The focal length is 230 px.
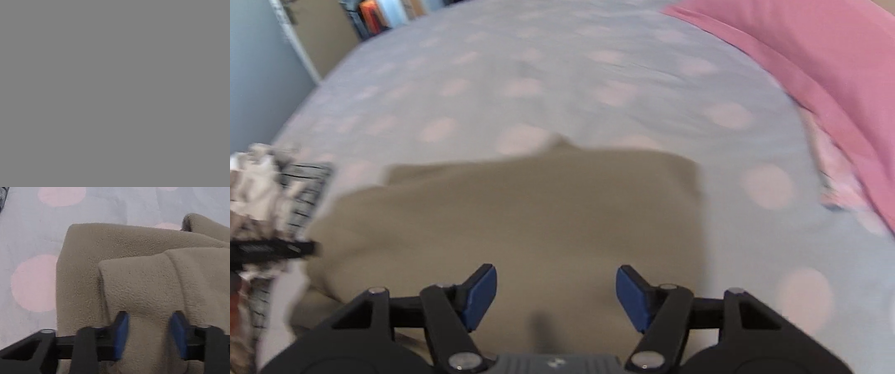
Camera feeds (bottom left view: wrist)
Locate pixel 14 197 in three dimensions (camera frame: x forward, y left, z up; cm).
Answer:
(30.3, 15.0, 11.6)

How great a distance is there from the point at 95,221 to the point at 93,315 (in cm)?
15.2

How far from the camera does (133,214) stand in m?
0.33

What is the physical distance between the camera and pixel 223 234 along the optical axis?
25.5 cm

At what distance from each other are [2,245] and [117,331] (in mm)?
216

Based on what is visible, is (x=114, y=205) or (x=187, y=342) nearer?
(x=187, y=342)

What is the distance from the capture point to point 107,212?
12.64 inches

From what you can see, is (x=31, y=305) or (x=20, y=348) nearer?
(x=20, y=348)

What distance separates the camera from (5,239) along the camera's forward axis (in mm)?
266

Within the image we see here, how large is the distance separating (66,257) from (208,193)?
0.32 meters

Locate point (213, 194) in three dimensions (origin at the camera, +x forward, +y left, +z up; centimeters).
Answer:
(40.4, -19.0, 16.9)

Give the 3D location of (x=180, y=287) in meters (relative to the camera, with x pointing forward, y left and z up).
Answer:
(0.189, -0.054, -0.006)

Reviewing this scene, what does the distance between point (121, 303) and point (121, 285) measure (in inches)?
0.57

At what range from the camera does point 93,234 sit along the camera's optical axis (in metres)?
0.23

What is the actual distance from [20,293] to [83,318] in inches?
3.37

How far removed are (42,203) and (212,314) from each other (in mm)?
263

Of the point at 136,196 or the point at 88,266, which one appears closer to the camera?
the point at 88,266

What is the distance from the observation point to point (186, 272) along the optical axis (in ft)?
0.63

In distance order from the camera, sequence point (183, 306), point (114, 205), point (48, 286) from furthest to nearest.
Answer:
point (114, 205) > point (48, 286) > point (183, 306)

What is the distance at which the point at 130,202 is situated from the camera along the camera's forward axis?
341 millimetres

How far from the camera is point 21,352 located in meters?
0.09

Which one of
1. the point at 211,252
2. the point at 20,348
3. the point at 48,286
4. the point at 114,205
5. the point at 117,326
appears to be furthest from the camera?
the point at 114,205

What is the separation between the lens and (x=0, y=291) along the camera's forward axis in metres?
0.23
